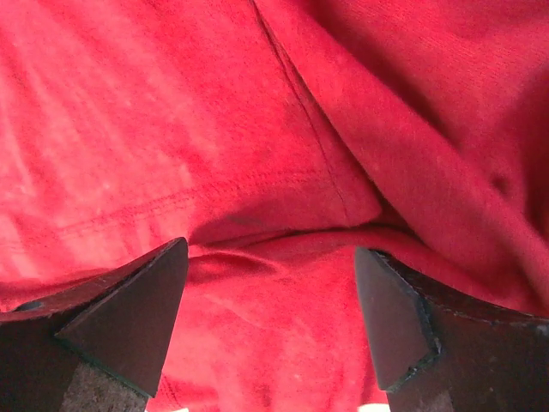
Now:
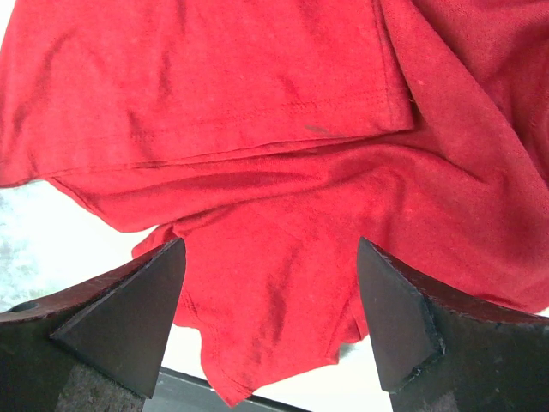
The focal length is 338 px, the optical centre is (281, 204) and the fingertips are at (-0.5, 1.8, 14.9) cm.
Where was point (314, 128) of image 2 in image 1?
[242, 220]
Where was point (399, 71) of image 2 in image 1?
[341, 146]
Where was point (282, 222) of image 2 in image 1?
[242, 313]
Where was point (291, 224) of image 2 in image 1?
[253, 314]
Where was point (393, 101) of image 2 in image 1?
[342, 187]
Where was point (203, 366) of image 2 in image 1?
out of view
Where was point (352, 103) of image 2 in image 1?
[285, 184]
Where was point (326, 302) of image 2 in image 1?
[316, 381]
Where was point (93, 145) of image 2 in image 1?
out of view
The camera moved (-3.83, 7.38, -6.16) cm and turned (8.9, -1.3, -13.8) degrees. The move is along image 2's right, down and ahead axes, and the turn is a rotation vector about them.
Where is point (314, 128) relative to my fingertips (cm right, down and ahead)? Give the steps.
Same point in image 1: (242, 220)
Lens distortion: small
Corrected for the turn = (242, 220) rotated by (-8.9, 1.3, 13.8) degrees = (240, 264)
Shift in y = 264 − 128 = 136 px
Pixels from centre = 264 − 204 = 60 px
Depth = (focal length × move down − pixels from centre × move ahead) ÷ shift = (338 × 7.38 − 60 × (-6.16)) ÷ 136 = (2494.44 − (-369.6)) ÷ 136 = 2864.04 ÷ 136 = 21.1 cm
Right of the camera = (x − centre x) × depth ÷ focal length = (314 − 281) × 21.1 ÷ 338 = 2.1 cm
Down from the camera = (y − centre y) × depth ÷ focal length = (128 − 204) × 21.1 ÷ 338 = -4.7 cm
From the fingertips = (right, down, depth) − fingertips = (2.1, -4.7, 21.1) − (-0.5, 1.8, 14.9) = (2.6, -6.5, 6.2) cm
Between the fingers? no
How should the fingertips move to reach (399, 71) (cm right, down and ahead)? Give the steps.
Same point in image 1: (341, 146)
Lens distortion: small
Corrected for the turn = (341, 146) rotated by (-8.9, 1.3, 13.8) degrees = (354, 215)
Shift in y = 215 − 71 = 144 px
Pixels from centre = 215 − 204 = 11 px
Depth = (focal length × move down − pixels from centre × move ahead) ÷ shift = (338 × 7.38 − 11 × (-6.16)) ÷ 144 = (2494.44 − (-67.76)) ÷ 144 = 2562.2 ÷ 144 = 17.8 cm
Right of the camera = (x − centre x) × depth ÷ focal length = (399 − 281) × 17.8 ÷ 338 = 6.2 cm
Down from the camera = (y − centre y) × depth ÷ focal length = (71 − 204) × 17.8 ÷ 338 = -7.0 cm
From the fingertips = (right, down, depth) − fingertips = (6.2, -7.0, 17.8) − (-0.5, 1.8, 14.9) = (6.7, -8.8, 2.9) cm
Between the fingers? no
